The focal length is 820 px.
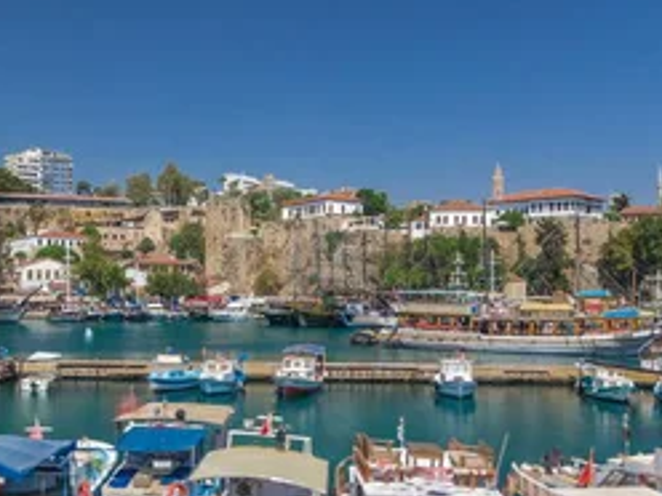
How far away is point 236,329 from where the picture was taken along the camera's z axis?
70.7m

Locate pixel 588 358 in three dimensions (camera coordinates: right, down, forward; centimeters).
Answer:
(1498, 651, 5118)

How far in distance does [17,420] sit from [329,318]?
4590cm

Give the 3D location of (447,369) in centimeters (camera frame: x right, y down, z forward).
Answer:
(471, 507, 3554)

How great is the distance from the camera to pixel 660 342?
53323 millimetres

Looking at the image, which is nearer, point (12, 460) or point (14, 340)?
point (12, 460)

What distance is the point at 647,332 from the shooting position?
184 ft

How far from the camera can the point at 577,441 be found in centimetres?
2790

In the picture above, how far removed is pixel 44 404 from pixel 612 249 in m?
63.1

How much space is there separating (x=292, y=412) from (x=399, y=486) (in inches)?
806

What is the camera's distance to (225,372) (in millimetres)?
34686

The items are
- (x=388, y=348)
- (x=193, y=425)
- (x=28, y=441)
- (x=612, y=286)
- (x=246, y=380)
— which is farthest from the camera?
(x=612, y=286)

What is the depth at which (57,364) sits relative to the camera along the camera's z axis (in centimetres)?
3909

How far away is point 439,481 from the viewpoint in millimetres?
12110

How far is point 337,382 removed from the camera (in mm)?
38972

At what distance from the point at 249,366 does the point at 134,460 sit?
981 inches

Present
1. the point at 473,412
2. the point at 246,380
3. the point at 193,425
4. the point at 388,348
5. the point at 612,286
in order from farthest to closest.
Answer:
1. the point at 612,286
2. the point at 388,348
3. the point at 246,380
4. the point at 473,412
5. the point at 193,425

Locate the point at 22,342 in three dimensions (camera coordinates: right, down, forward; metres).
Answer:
(-21.74, 6.71, 55.85)

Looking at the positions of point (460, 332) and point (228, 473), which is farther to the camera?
point (460, 332)

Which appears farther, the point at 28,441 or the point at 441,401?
the point at 441,401

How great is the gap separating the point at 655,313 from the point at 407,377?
33.5 m

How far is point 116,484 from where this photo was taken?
15657 millimetres

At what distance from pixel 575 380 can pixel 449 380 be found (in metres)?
7.59
